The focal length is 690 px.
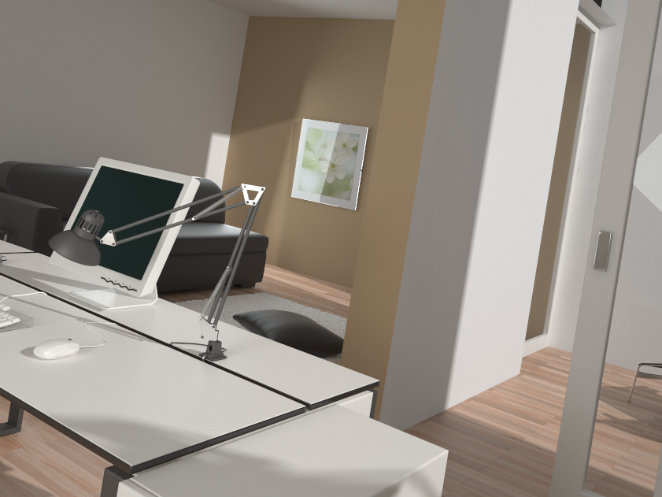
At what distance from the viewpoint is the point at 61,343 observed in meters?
1.68

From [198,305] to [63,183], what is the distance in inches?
52.7

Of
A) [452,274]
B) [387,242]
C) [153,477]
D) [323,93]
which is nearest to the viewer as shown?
[153,477]

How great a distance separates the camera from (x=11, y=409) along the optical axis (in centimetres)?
284

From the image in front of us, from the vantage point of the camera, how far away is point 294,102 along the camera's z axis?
7.15 metres

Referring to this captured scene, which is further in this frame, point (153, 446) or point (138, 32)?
point (138, 32)

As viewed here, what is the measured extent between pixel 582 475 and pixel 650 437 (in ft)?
1.02

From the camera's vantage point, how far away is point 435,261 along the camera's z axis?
134 inches

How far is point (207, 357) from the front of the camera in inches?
72.0

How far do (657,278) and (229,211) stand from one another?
18.4 feet

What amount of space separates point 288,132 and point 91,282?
496 cm

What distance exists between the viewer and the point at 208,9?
703 cm

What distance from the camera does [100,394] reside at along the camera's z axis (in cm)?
151

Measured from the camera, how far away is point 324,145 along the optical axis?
690 cm

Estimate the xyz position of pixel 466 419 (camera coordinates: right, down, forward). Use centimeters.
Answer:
(71, 88, 375)

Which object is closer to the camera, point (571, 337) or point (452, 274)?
point (452, 274)

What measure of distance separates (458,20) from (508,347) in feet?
7.35

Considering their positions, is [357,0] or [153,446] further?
[357,0]

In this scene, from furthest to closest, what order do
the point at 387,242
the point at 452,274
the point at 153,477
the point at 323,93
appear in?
the point at 323,93 > the point at 452,274 > the point at 387,242 > the point at 153,477

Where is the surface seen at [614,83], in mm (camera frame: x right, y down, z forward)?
(2242, -1297, 5299)

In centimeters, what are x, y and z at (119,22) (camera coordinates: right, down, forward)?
(-195, -207, 622)

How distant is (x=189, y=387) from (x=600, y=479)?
1.90 meters

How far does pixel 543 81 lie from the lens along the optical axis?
4151 mm
